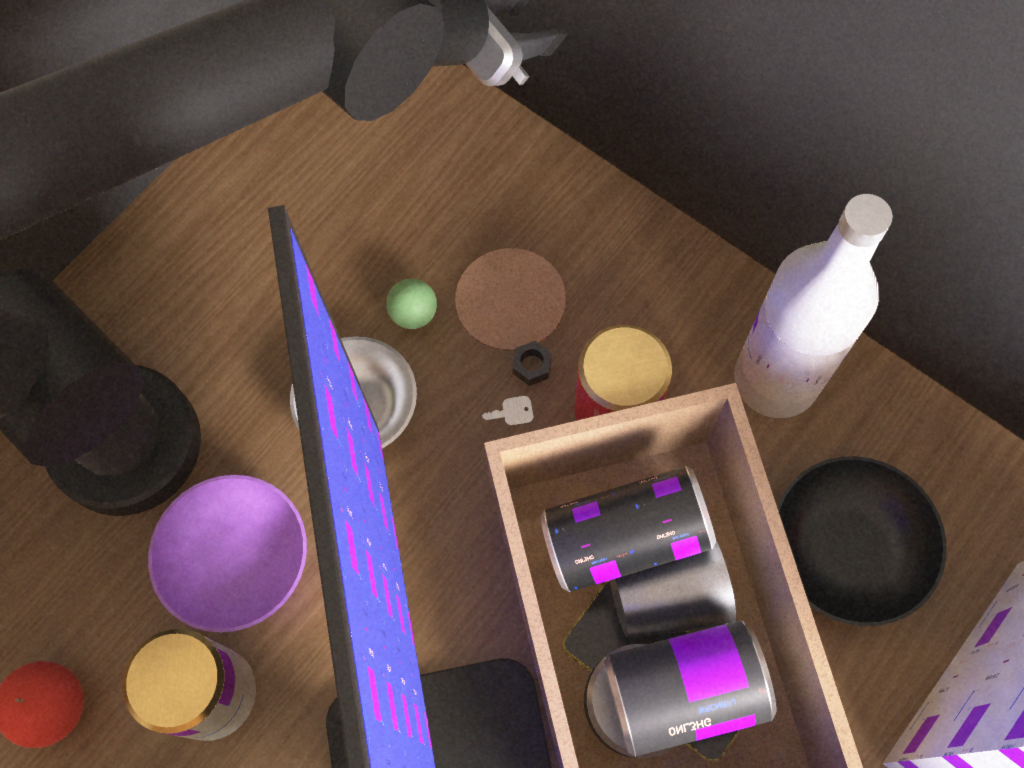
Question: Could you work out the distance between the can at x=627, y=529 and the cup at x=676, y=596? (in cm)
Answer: 7.3

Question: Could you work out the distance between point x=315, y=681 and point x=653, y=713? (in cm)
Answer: 29.1

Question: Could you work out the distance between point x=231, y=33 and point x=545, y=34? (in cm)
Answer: 35.1

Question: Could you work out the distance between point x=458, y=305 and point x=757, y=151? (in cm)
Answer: 30.6

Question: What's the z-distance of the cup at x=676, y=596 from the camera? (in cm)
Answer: 88.6

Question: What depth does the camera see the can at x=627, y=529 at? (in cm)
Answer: 85.8

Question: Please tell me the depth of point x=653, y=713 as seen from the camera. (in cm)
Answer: 81.2

